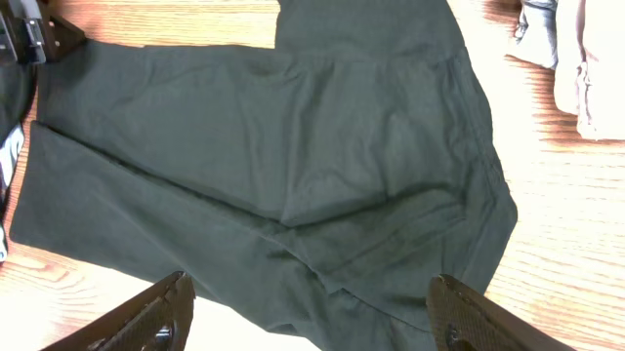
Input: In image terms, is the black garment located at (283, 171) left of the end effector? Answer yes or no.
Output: Yes.
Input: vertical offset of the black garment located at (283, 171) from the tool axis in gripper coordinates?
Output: Down 0.073 m.
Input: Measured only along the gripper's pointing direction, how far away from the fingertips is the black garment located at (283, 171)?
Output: 0.252 m.
